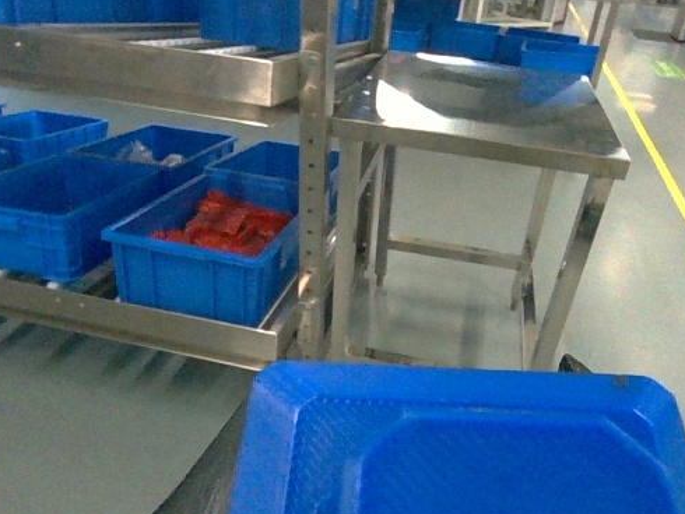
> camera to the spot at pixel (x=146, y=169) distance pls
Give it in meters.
The spot at pixel (x=146, y=169) sits about 1.618 m away.
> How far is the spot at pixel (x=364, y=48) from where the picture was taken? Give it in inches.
59.7 in, roughly.
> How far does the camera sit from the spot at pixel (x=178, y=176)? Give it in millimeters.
It's about 1677 mm away.
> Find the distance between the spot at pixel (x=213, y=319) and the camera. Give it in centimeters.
The camera is 122.5 cm from the spot at pixel (x=213, y=319).
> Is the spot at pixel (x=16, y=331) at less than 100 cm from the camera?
No
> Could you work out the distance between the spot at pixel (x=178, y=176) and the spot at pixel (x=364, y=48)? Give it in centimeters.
It comes to 64.9 cm.
